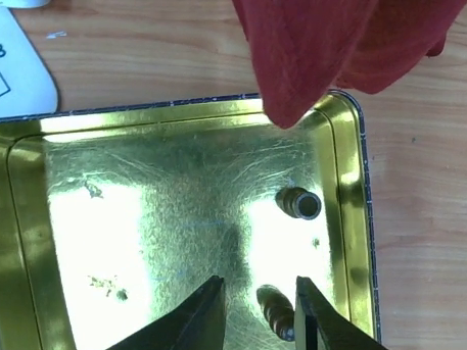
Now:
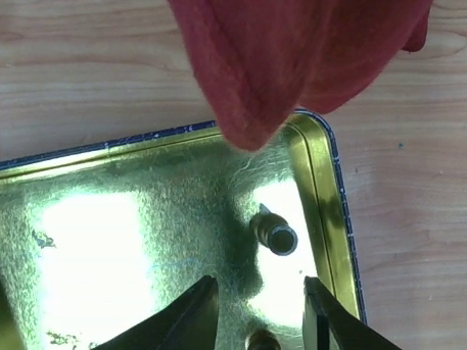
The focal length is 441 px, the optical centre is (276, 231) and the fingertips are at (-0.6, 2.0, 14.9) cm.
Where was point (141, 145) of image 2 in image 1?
[189, 115]
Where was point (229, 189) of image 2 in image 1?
[261, 162]
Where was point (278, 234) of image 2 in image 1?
[304, 199]
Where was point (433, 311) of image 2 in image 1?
[432, 292]
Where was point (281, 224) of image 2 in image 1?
[306, 193]
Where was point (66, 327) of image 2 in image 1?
[104, 272]
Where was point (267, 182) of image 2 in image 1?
[294, 159]
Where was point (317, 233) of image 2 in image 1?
[335, 208]
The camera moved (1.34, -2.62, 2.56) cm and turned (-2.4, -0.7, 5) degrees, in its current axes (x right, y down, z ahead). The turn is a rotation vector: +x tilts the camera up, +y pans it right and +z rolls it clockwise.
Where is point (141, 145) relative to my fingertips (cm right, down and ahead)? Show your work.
In image 1: (189, 115)
Lens distortion: small
Without the rotation = (189, 115) rotated by (2.4, 0.7, -5) degrees = (183, 103)
Shift in x = 183 - 141 = 42 px
Pixels from centre = 183 - 276 = -93 px
Depth = (focal length * move right - pixels from centre * move ahead) / shift = (441 * 1.34 - (-93) * 2.56) / 42 = (590.94 - (-238.08)) / 42 = 829.02 / 42 = 19.7 cm
Right of the camera = (x - centre x) * depth / focal length = (141 - 276) * 19.7 / 441 = -6.0 cm
Down from the camera = (y - centre y) * depth / focal length = (145 - 231) * 19.7 / 441 = -3.8 cm
From the fingertips = (right, down, depth) - fingertips = (-6.0, -3.8, 19.7) - (-0.6, 2.0, 14.9) = (-5.4, -5.8, 4.8) cm
Between the fingers? no
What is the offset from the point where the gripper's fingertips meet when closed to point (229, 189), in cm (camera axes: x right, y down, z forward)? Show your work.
In image 1: (261, 162)
Lens distortion: small
Without the rotation = (261, 162) rotated by (2.4, 0.7, -5) degrees = (259, 144)
Shift in y = 144 - 189 = -45 px
Pixels from centre = 144 - 231 = -87 px
Depth = (focal length * move down - pixels from centre * move ahead) / shift = (441 * (-2.62) - (-87) * 2.56) / (-45) = (-1155.42 - (-222.72)) / (-45) = -932.7 / (-45) = 20.7 cm
Right of the camera = (x - centre x) * depth / focal length = (229 - 276) * 20.7 / 441 = -2.2 cm
Down from the camera = (y - centre y) * depth / focal length = (189 - 231) * 20.7 / 441 = -2.0 cm
From the fingertips = (right, down, depth) - fingertips = (-2.2, -2.0, 20.7) - (-0.6, 2.0, 14.9) = (-1.6, -4.0, 5.8) cm
Between the fingers? no
